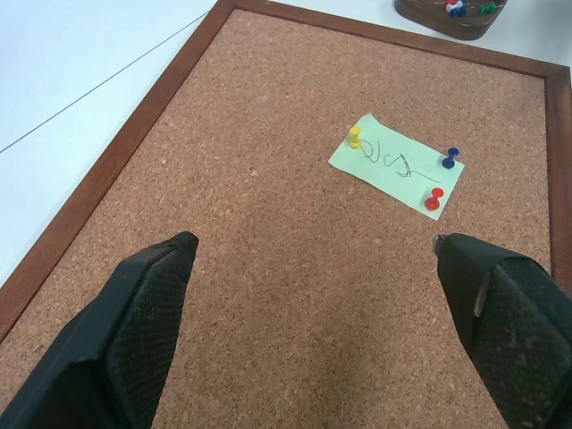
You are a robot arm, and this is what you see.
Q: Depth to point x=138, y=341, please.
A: ~2.6 inches
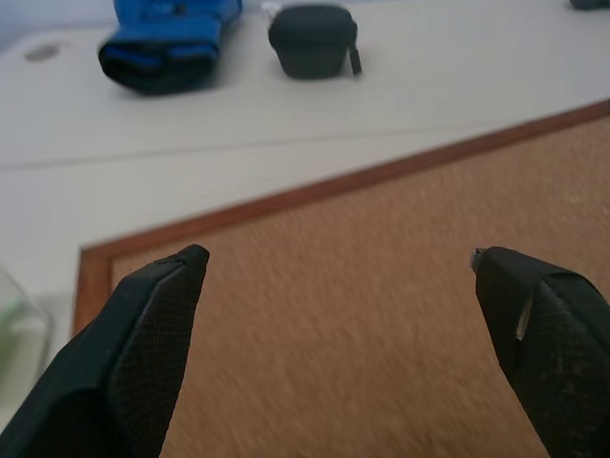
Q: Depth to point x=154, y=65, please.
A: ~15.7 inches
